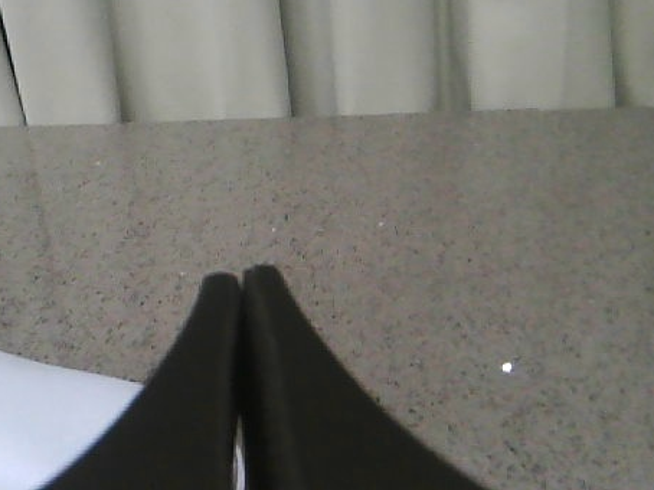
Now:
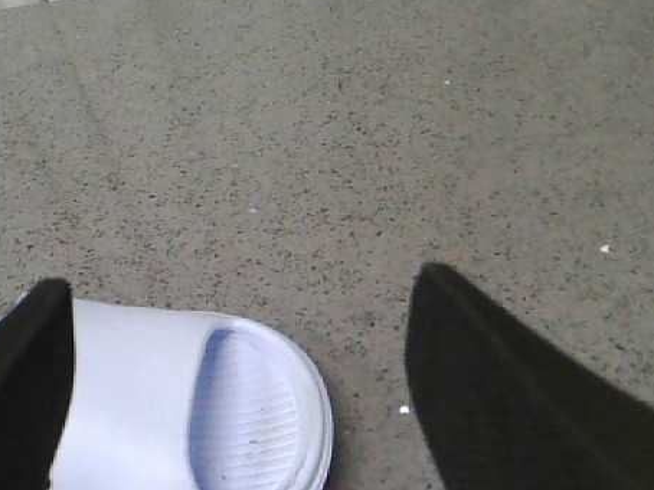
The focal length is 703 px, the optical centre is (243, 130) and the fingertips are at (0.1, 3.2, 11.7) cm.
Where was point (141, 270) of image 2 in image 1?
[79, 354]
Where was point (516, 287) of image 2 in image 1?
[425, 394]
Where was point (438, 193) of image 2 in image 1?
[364, 311]
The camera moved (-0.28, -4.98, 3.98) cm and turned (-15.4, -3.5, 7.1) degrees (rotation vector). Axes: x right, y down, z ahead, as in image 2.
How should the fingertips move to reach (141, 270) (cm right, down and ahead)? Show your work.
Match in image 1: (79, 354)
Lens distortion: small
With the camera's turn undone = (79, 354) rotated by (15.4, 3.5, -7.1) degrees = (147, 172)
Shift in y = 172 - 270 = -98 px
Pixels from centre = 172 - 130 = 42 px
Depth = (focal length * move down - pixels from centre * move ahead) / shift = (703 * (-4.98) - 42 * 3.98) / (-98) = (-3500.94 - 167.16) / (-98) = -3668.1 / (-98) = 37.4 cm
Right of the camera = (x - centre x) * depth / focal length = (141 - 243) * 37.4 / 703 = -5.4 cm
Down from the camera = (y - centre y) * depth / focal length = (270 - 130) * 37.4 / 703 = 7.4 cm
Offset = (right, down, depth) - fingertips = (-5.4, 7.4, 37.4) - (0.1, 3.2, 11.7) = (-5.5, 4.2, 25.7) cm
Between the fingers? no
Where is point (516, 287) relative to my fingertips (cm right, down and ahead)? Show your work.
Match in image 1: (425, 394)
Lens distortion: small
With the camera's turn undone = (425, 394) rotated by (15.4, 3.5, -7.1) degrees = (479, 171)
Shift in y = 171 - 287 = -116 px
Pixels from centre = 171 - 130 = 41 px
Depth = (focal length * move down - pixels from centre * move ahead) / shift = (703 * (-4.98) - 41 * 3.98) / (-116) = (-3500.94 - 163.18) / (-116) = -3664.12 / (-116) = 31.6 cm
Right of the camera = (x - centre x) * depth / focal length = (516 - 243) * 31.6 / 703 = 12.3 cm
Down from the camera = (y - centre y) * depth / focal length = (287 - 130) * 31.6 / 703 = 7.1 cm
Offset = (right, down, depth) - fingertips = (12.3, 7.1, 31.6) - (0.1, 3.2, 11.7) = (12.2, 3.9, 19.9) cm
Between the fingers? no
